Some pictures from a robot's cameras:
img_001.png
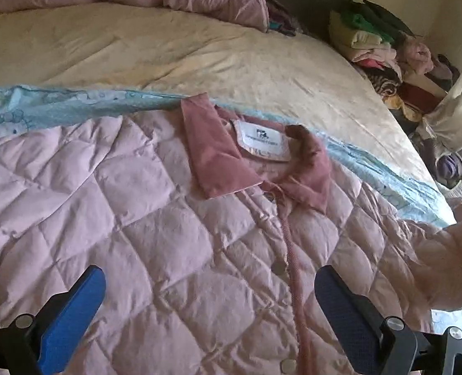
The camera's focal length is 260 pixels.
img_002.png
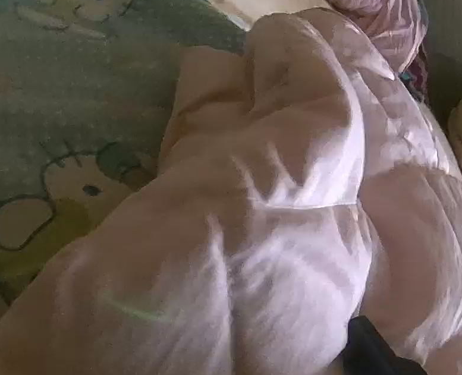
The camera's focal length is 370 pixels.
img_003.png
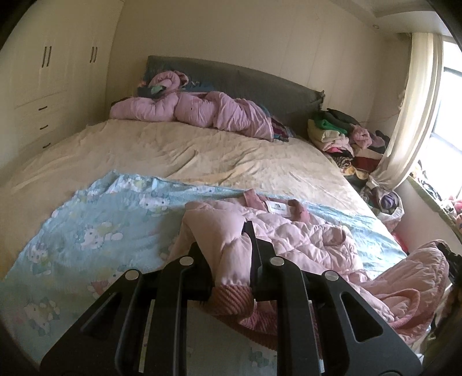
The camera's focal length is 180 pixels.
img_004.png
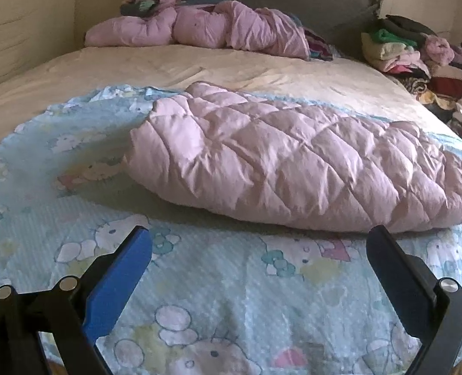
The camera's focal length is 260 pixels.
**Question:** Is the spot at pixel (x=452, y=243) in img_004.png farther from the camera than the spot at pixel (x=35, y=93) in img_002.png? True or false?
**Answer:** true

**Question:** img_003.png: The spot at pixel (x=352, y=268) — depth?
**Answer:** roughly 0.370 m

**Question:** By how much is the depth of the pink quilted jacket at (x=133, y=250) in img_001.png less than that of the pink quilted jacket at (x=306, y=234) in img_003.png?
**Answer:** 0.211 m

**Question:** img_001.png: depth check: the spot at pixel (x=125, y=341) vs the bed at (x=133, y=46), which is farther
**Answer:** the bed at (x=133, y=46)

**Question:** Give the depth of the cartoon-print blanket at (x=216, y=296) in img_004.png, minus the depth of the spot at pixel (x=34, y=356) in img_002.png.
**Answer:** 0.197 m

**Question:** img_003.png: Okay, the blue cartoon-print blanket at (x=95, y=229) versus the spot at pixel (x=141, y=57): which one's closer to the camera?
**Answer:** the blue cartoon-print blanket at (x=95, y=229)

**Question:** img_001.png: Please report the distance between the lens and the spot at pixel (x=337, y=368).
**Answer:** roughly 0.186 m

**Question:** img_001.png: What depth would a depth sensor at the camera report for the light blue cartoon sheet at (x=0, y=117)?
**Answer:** roughly 0.251 m

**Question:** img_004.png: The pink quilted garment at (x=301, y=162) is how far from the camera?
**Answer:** roughly 0.292 m

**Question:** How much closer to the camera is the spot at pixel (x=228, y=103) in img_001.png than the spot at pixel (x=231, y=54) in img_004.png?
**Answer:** 0.772 m

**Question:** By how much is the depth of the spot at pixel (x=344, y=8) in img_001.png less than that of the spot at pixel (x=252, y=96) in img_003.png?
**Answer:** 0.448 m

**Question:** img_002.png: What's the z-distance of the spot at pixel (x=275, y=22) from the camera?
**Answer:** roughly 0.153 m

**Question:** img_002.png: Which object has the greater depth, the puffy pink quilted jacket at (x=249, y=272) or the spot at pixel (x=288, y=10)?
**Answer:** the spot at pixel (x=288, y=10)

